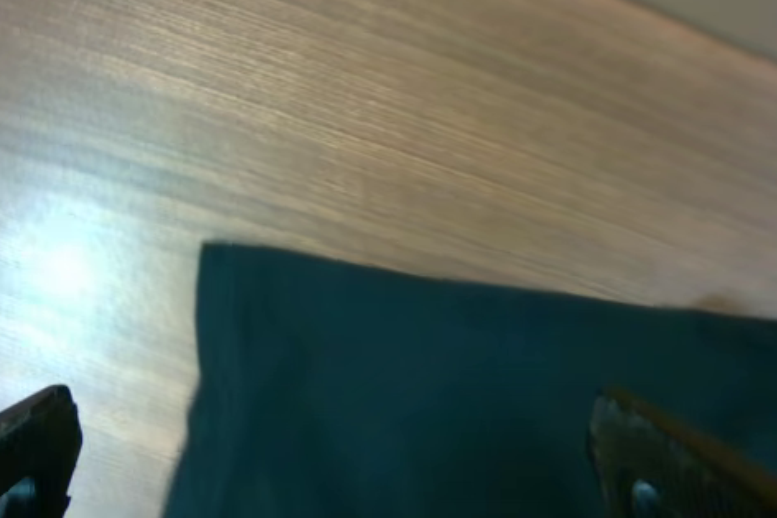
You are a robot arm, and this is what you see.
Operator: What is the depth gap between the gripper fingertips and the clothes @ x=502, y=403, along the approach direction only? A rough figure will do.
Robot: 15 cm
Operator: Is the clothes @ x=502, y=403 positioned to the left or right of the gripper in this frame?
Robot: right
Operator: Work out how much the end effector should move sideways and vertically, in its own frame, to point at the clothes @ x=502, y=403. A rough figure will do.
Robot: right: 9 cm / down: 15 cm
